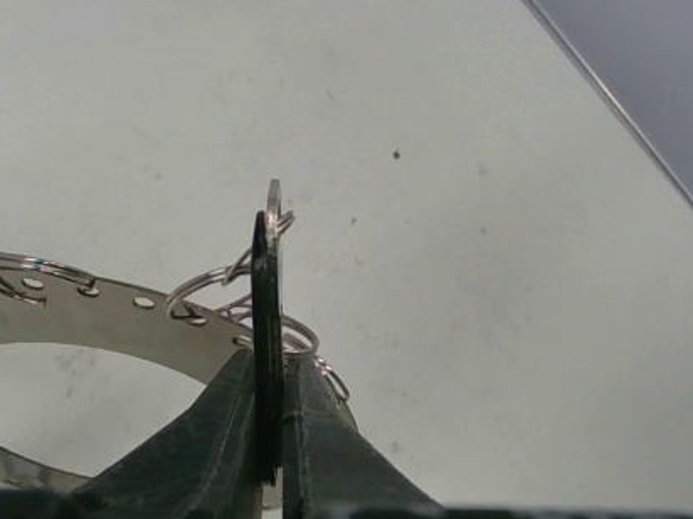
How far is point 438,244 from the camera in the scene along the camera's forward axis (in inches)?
20.33

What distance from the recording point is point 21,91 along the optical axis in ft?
1.389

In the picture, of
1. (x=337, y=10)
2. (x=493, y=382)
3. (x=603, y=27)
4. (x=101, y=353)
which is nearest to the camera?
(x=101, y=353)

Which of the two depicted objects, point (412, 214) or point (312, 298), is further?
point (412, 214)

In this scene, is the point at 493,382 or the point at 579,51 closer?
the point at 493,382

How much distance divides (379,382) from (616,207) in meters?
0.291

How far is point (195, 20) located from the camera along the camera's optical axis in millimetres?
507

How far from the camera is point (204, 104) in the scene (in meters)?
0.479

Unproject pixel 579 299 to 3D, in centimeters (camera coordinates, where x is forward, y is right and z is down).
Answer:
(55.5, 17.3, 3.1)

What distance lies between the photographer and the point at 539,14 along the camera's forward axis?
28.53 inches

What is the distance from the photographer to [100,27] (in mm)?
468

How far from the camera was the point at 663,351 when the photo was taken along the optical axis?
57.1 cm

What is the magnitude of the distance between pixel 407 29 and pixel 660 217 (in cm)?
26.9

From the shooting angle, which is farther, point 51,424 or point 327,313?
point 327,313

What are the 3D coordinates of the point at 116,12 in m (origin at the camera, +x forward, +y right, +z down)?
(0.479, -0.153, -0.164)

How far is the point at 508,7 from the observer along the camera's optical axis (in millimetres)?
676

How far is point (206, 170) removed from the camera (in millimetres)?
458

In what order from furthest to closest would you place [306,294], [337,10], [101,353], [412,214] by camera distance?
[337,10] > [412,214] > [306,294] > [101,353]

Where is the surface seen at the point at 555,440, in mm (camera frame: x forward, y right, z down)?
(489, 138, 121)

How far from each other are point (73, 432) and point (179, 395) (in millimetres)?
59

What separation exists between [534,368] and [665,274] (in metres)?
0.179

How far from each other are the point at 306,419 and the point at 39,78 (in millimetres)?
399

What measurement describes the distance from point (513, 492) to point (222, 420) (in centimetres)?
39.5
